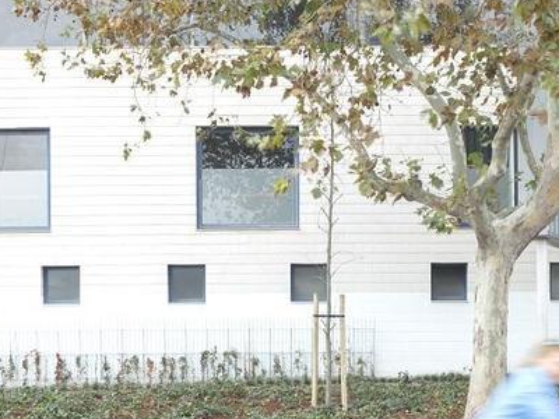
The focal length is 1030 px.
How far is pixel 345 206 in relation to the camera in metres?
20.4

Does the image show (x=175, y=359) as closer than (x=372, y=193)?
No

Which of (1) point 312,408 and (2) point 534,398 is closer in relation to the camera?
(2) point 534,398

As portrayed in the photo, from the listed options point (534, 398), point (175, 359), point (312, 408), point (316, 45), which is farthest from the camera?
point (175, 359)

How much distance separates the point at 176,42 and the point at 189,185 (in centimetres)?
880

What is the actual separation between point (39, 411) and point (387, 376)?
310 inches

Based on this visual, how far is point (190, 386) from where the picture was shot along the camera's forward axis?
1819 centimetres

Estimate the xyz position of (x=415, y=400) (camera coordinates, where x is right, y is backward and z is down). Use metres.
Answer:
(2.04, -15.20, 2.86)

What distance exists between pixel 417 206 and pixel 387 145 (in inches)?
58.1

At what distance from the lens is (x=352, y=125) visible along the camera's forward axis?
10.1 metres

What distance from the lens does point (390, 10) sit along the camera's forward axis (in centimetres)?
824

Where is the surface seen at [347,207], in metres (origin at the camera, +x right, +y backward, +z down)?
(1.36, -20.44, -0.04)

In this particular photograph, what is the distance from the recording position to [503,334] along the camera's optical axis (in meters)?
11.8

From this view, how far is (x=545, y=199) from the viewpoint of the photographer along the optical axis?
11481 mm

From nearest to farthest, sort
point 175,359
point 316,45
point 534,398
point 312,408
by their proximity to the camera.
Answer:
point 534,398 < point 316,45 < point 312,408 < point 175,359

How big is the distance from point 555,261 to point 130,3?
12.2 meters

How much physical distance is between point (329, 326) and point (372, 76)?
5856mm

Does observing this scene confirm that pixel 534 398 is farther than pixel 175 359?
No

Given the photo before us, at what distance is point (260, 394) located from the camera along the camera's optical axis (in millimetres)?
16416

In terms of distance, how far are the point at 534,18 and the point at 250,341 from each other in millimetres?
12140

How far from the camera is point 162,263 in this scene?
2061 centimetres

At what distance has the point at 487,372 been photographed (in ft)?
38.6

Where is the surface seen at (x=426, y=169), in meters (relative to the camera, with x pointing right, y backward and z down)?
(2.94, -20.35, -0.79)
